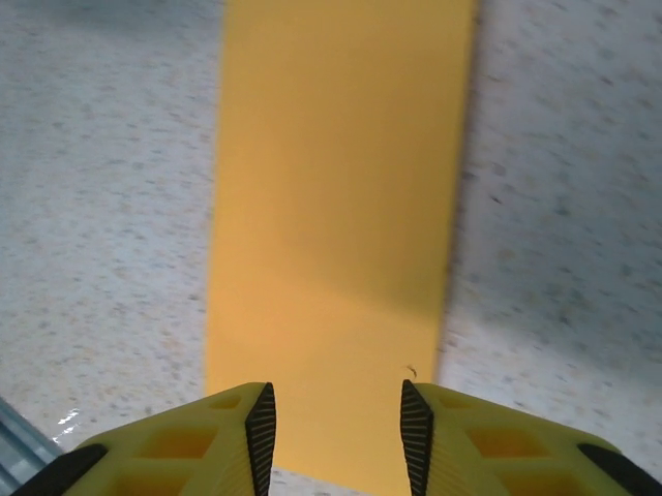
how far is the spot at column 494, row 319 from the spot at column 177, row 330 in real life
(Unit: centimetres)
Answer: 15.2 cm
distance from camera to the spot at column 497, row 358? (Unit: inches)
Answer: 5.7 in
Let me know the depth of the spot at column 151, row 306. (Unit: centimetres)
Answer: 21.4 cm
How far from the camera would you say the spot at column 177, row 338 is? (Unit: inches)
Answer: 8.2 in
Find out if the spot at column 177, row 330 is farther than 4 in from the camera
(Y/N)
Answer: Y
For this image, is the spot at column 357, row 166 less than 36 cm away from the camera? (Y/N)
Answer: Y
